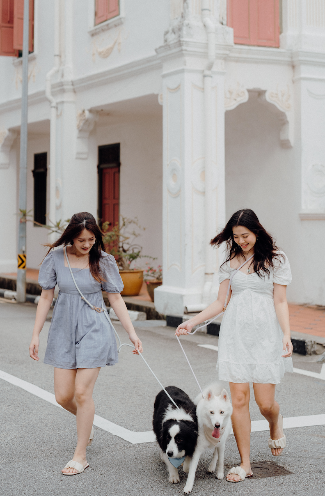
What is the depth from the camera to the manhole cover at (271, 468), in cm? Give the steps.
Opposite edges: (252, 477), (292, 473)
Actual span across the view ~ 26.3 cm
Apparent span = sqrt((292 - 252)**2 + (477 - 473)**2) = 40 px
Focal length ~ 610 px
Distance = focal length * actual span / apparent span = 610 * 26.3 / 40 = 401.1 cm
